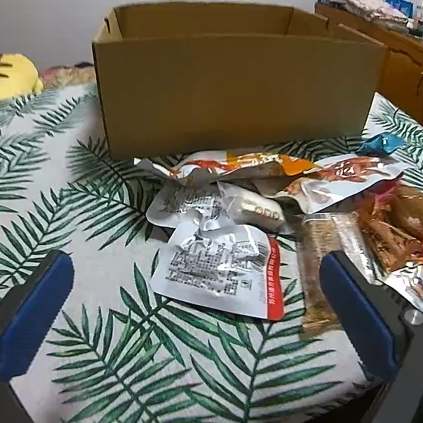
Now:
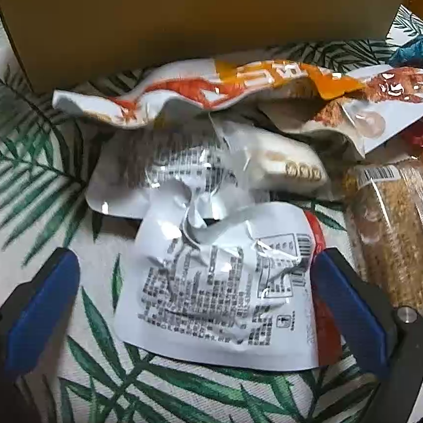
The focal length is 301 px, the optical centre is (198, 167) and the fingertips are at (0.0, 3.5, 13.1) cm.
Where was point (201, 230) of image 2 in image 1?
[205, 232]
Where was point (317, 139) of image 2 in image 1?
[284, 202]
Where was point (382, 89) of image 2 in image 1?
[337, 172]
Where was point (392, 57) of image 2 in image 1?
[360, 148]
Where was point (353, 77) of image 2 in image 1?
[319, 163]
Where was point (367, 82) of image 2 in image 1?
[327, 167]
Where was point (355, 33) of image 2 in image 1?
[333, 132]
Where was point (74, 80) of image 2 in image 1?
[139, 156]
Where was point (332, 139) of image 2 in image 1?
[292, 203]
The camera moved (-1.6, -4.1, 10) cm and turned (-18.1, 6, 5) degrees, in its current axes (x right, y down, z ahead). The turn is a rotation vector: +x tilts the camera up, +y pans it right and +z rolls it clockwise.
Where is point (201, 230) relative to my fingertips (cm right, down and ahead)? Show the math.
In image 1: (205, 232)
Lens distortion: small
Without the rotation = (205, 232) rotated by (18.1, -6, -5) degrees = (175, 136)
Parallax in y = 136 − 230 = -94 px
Pixels from centre = 136 − 167 = -31 px
Depth = (focal length × move down − pixels from centre × move ahead) / parallax = (301 × (-4.1) − (-31) × 10) / (-94) = (-1234.1 − (-310)) / (-94) = -924.1 / (-94) = 9.8 cm
Right of the camera = (x − centre x) × depth / focal length = (201 − 198) × 9.8 / 301 = 0.1 cm
Down from the camera = (y − centre y) × depth / focal length = (230 − 167) × 9.8 / 301 = 2.1 cm
From the fingertips = (right, down, depth) − fingertips = (0.1, 2.1, 9.8) − (0.0, 3.5, 13.1) = (0.1, -1.4, -3.3) cm
Between the fingers? no
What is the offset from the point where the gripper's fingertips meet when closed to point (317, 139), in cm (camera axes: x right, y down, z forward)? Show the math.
In image 1: (284, 202)
Lens distortion: small
Without the rotation = (284, 202) rotated by (18.1, -6, -5) degrees = (250, 100)
Parallax in x = 250 − 317 = -67 px
Pixels from centre = 250 − 198 = 52 px
Depth = (focal length × move right − pixels from centre × move ahead) / parallax = (301 × (-1.6) − 52 × 10) / (-67) = (-481.6 − 520) / (-67) = -1001.6 / (-67) = 14.9 cm
Right of the camera ≈ 6.3 cm
Down from the camera ≈ -1.5 cm
From the fingertips = (right, down, depth) − fingertips = (6.3, -1.5, 14.9) − (0.0, 3.5, 13.1) = (6.3, -5.0, 1.8) cm
Between the fingers? no
